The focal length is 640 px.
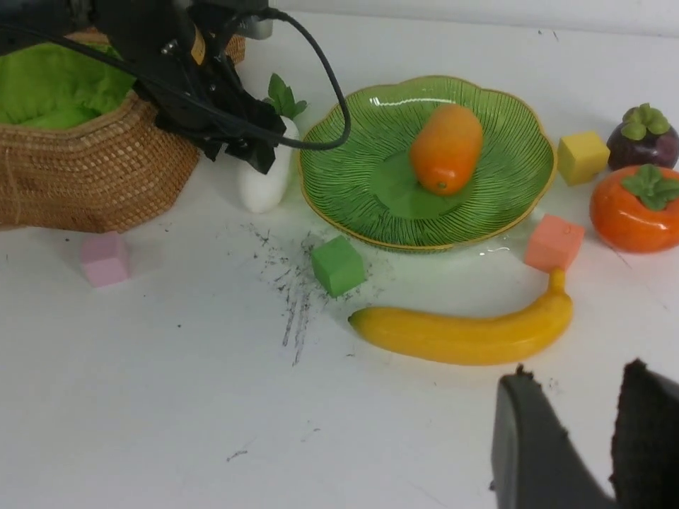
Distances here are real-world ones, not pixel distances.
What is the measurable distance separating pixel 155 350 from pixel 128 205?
15.9 centimetres

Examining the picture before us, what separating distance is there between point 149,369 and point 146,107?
0.797 ft

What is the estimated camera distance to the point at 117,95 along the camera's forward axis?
0.69m

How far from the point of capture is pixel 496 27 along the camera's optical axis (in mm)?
838

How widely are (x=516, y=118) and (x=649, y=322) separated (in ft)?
0.81

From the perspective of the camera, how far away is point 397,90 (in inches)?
27.98

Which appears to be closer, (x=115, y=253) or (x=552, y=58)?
(x=115, y=253)

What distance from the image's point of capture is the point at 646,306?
0.54m

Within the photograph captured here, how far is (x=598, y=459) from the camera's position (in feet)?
1.52

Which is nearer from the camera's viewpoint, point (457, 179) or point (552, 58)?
point (457, 179)

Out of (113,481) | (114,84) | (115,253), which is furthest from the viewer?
(114,84)

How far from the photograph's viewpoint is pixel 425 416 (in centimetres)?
49.4

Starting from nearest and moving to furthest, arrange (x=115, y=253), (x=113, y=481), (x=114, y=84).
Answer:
(x=113, y=481) → (x=115, y=253) → (x=114, y=84)

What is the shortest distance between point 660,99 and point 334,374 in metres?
0.48

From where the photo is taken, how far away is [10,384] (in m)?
0.55

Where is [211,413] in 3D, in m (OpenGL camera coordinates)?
(-0.102, -0.128, -0.509)

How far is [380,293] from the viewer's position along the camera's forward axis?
0.58 m

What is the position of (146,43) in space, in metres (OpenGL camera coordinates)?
(-0.133, 0.146, -0.445)

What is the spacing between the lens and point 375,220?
62.6 centimetres

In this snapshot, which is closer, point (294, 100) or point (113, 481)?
point (113, 481)

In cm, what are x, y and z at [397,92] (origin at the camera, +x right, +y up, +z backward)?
(6.3, 17.8, -71.0)

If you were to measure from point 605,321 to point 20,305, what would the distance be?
1.728ft

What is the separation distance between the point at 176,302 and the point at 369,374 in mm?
194
